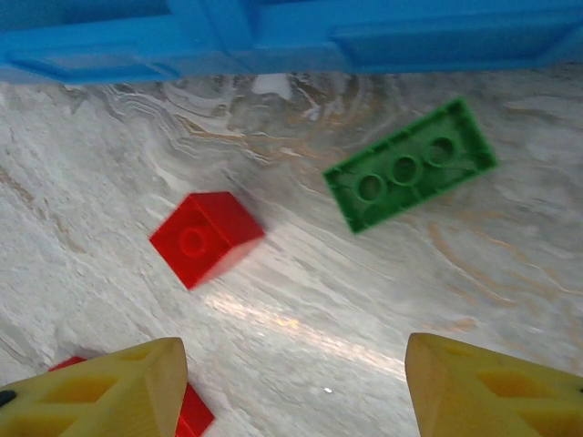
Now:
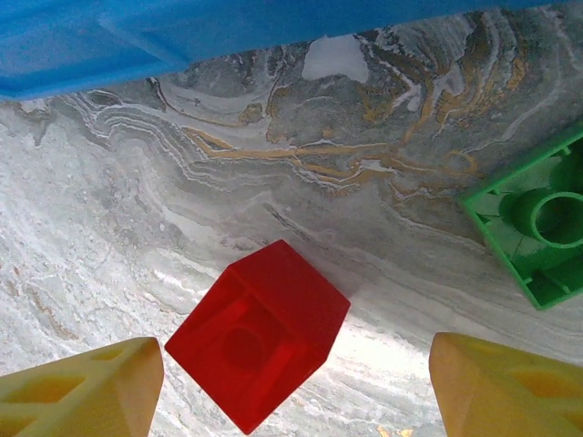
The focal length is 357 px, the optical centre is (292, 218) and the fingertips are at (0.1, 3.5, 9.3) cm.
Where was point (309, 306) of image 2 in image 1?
[234, 227]
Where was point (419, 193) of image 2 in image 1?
[313, 171]
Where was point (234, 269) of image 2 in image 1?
[192, 197]
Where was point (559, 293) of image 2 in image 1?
[362, 226]
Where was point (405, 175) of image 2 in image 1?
[306, 159]
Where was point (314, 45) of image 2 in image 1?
[261, 73]
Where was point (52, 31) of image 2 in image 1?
[105, 55]
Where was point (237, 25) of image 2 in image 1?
[207, 66]
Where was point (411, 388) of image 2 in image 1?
[298, 293]
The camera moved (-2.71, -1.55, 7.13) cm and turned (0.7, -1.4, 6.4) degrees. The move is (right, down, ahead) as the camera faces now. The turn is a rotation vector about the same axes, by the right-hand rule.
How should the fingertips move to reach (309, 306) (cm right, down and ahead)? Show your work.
Match in image 1: (234, 227)
Lens distortion: small
With the camera's turn undone = (234, 227) rotated by (-0.7, 1.4, -6.4) degrees = (244, 237)
Disparity in y = 237 - 306 = -69 px
Pixels from centre = 237 - 218 = 19 px
Depth = (focal length * move down - pixels from centre * move ahead) / disparity = (357 * (-1.55) - 19 * 7.13) / (-69) = (-553.35 - 135.47) / (-69) = -688.82 / (-69) = 10.0 cm
Right of the camera = (x - centre x) * depth / focal length = (309 - 292) * 10.0 / 357 = 0.5 cm
Down from the camera = (y - centre y) * depth / focal length = (306 - 218) * 10.0 / 357 = 2.5 cm
Offset = (right, down, depth) - fingertips = (0.5, 2.5, 10.0) - (0.1, 3.5, 9.3) = (0.4, -1.0, 0.7) cm
If I closed now, would that point be between the fingertips? maybe
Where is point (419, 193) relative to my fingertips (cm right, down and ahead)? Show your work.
Match in image 1: (313, 171)
Lens distortion: small
With the camera's turn undone = (313, 171) rotated by (-0.7, 1.4, -6.4) degrees = (317, 173)
Disparity in x = 317 - 419 = -102 px
Pixels from centre = 317 - 292 = 25 px
Depth = (focal length * move right - pixels from centre * move ahead) / disparity = (357 * (-2.71) - 25 * 7.13) / (-102) = (-967.47 - 178.25) / (-102) = -1145.72 / (-102) = 11.2 cm
Right of the camera = (x - centre x) * depth / focal length = (419 - 292) * 11.2 / 357 = 4.0 cm
Down from the camera = (y - centre y) * depth / focal length = (193 - 218) * 11.2 / 357 = -0.8 cm
Offset = (right, down, depth) - fingertips = (4.0, -0.8, 11.2) - (0.1, 3.5, 9.3) = (3.9, -4.3, 1.9) cm
If I closed now, would that point be between the fingertips? no
